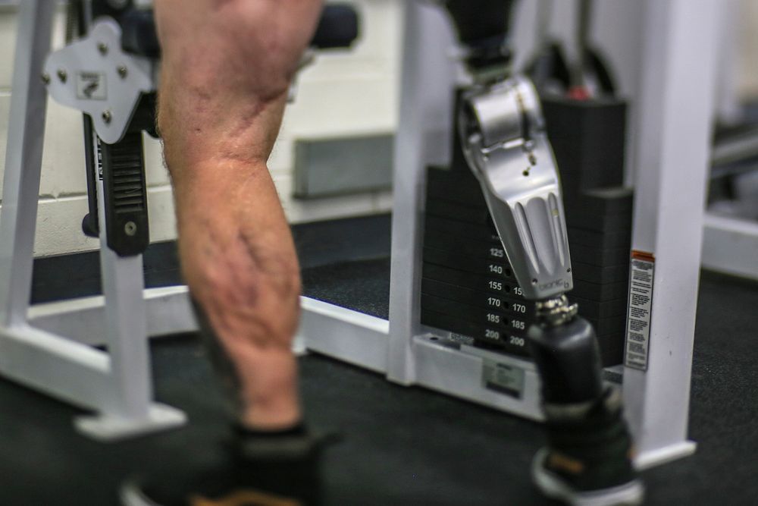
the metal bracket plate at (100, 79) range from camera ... 2.20 m
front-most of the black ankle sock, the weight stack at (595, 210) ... The black ankle sock
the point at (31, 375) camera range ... 2.27 m
